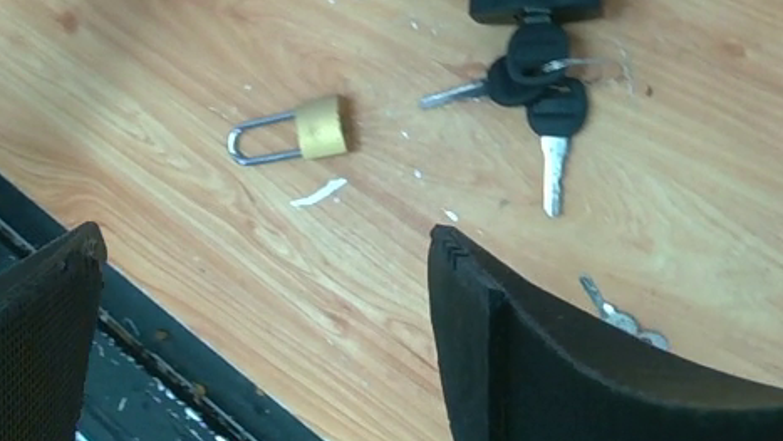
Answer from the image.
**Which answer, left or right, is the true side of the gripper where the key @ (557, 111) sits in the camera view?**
right

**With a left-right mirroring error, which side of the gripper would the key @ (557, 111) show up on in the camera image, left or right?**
left

